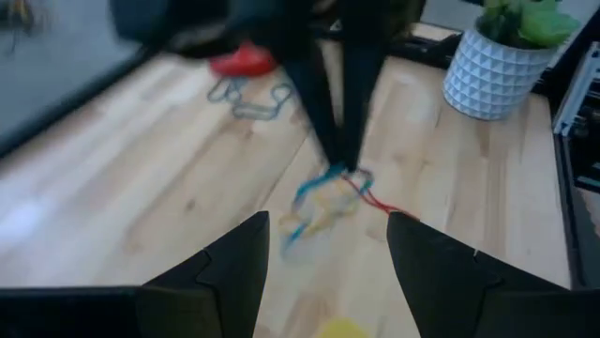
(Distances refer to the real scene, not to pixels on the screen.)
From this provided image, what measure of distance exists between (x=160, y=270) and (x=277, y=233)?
13.4cm

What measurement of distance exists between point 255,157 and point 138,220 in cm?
17.2

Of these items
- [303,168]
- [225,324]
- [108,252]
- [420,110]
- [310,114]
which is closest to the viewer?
[225,324]

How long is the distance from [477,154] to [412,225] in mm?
455

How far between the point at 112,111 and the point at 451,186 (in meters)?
0.536

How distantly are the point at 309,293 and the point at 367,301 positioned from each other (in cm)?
6.3

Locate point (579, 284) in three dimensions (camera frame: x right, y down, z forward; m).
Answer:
(0.318, 0.127, 0.345)

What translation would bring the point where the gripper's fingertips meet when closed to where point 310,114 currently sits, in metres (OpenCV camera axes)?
(-0.006, -0.045, 0.025)

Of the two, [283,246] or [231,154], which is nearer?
[283,246]

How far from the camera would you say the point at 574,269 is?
0.356 meters

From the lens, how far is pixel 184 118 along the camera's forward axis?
485 mm

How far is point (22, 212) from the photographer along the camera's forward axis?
36.6 centimetres

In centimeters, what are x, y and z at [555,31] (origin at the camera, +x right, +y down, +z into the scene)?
(34.7, -19.4, 41.2)

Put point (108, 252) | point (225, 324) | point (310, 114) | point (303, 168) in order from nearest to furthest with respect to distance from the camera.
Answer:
point (225, 324) < point (310, 114) < point (108, 252) < point (303, 168)

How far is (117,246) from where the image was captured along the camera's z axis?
34.6 cm

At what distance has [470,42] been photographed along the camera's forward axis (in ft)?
1.553

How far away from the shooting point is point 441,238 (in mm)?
82

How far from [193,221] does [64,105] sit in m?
0.326

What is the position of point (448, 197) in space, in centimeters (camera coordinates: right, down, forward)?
(20.1, 3.4, 41.7)

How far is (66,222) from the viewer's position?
0.361 m

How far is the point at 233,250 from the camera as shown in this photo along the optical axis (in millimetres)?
74

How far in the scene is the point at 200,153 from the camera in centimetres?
44.2

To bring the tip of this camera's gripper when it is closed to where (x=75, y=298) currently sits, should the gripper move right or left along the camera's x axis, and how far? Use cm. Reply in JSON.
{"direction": "left", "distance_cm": 3.6}

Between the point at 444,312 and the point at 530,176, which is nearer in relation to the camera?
the point at 444,312

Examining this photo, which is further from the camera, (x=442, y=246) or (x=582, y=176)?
(x=582, y=176)

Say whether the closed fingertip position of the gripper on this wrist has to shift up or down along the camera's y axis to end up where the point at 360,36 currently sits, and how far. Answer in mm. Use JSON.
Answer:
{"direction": "up", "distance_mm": 73}

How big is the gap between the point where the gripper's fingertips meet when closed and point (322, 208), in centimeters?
28.6
